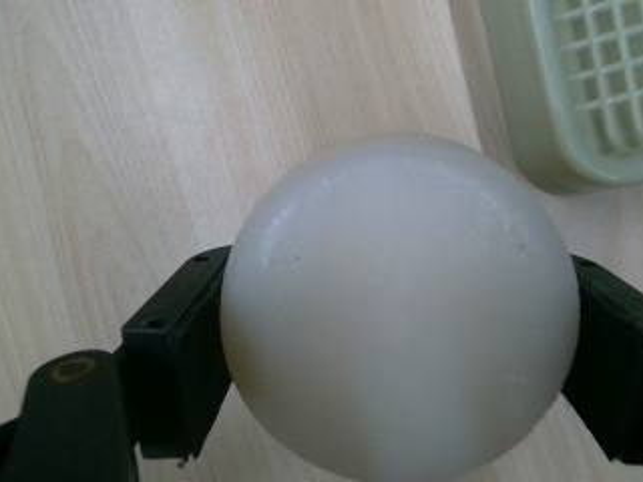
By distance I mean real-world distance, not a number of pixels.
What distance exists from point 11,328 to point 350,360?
168mm

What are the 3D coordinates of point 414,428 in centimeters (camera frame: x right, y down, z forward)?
(1.6, 3.1, 7.1)

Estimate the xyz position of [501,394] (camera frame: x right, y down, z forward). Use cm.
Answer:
(3.0, 2.5, 7.0)

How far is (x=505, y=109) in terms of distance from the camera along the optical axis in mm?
150

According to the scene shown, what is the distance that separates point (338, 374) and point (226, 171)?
4.40 inches

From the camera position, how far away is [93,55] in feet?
0.545

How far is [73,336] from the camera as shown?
17.7 centimetres

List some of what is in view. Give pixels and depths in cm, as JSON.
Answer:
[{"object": "white ball", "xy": [400, 306], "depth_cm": 6.9}]

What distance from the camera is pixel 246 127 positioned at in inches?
6.43

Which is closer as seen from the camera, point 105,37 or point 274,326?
point 274,326

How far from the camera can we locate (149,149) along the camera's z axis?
0.167 meters

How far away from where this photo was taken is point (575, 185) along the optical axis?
0.423 feet

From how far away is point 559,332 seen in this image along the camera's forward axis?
2.76 inches

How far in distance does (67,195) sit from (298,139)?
0.301 ft

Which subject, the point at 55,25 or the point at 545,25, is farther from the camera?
the point at 55,25

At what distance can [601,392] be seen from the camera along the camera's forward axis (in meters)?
0.071

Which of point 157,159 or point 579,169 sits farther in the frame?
point 157,159

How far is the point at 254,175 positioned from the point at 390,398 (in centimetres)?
11.2
